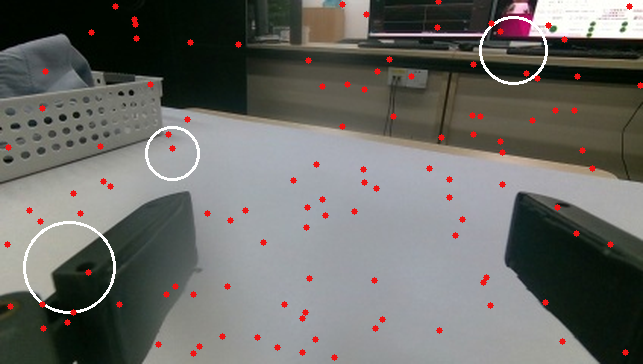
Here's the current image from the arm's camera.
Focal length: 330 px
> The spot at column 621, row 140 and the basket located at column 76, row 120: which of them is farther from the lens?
spot at column 621, row 140
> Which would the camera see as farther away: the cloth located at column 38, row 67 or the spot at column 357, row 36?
spot at column 357, row 36
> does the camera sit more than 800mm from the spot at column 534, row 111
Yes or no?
Yes
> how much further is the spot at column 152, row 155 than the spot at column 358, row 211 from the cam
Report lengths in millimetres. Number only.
120
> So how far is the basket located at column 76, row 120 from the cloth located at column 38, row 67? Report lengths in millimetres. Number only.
92
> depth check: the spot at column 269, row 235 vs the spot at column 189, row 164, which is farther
spot at column 189, row 164
